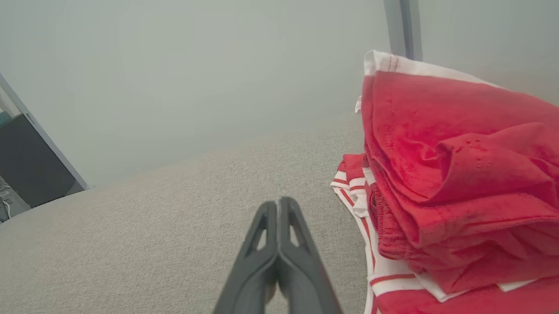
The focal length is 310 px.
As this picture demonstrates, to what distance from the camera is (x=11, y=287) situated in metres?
0.351

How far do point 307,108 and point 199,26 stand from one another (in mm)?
317

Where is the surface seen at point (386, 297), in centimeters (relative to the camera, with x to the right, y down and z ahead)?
(6.5, 8.6, 18.4)

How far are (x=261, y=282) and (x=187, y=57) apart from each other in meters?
0.772

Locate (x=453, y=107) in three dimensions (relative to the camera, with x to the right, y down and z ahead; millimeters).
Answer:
(116, -33, 211)

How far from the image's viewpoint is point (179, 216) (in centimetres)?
35.9

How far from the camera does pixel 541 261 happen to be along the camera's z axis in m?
0.175

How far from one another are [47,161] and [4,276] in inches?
65.12

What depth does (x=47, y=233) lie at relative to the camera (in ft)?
1.481

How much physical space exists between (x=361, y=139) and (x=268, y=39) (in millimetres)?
443

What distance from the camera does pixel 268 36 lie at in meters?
0.728

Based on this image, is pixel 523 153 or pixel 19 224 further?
pixel 19 224

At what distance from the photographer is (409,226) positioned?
0.535 feet

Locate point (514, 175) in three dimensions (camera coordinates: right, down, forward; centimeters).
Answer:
(11.2, 0.9, 14.8)

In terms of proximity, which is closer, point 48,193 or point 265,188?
point 265,188

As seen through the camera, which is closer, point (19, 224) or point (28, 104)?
point (19, 224)

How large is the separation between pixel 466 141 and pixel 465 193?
2.6 cm

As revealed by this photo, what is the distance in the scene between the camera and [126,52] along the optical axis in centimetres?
76.5

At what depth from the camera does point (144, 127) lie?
2.828ft

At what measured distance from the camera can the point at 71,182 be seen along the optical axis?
1838mm

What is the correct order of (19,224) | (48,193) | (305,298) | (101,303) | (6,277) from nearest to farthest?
(305,298) → (101,303) → (6,277) → (19,224) → (48,193)

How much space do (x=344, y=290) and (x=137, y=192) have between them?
37.1 centimetres

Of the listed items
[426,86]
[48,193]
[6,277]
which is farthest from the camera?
[48,193]
